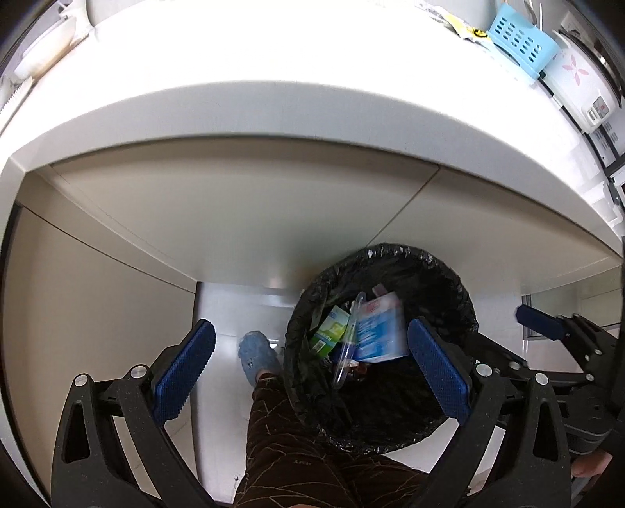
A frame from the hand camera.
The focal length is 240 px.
Which of these is closer to the viewer: the black liner seen at <449, 273> or the white counter seen at <273, 117>?
Answer:
the white counter
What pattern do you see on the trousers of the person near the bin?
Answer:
The dark trousers have a pattern of thin, light lines.
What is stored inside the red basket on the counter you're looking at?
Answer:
The basket on the counter is light blue, not red, and it has some utensils sticking out of it.
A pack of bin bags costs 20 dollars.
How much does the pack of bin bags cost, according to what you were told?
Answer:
The pack of bin bags costs 20 dollars.
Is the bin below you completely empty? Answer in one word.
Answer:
No
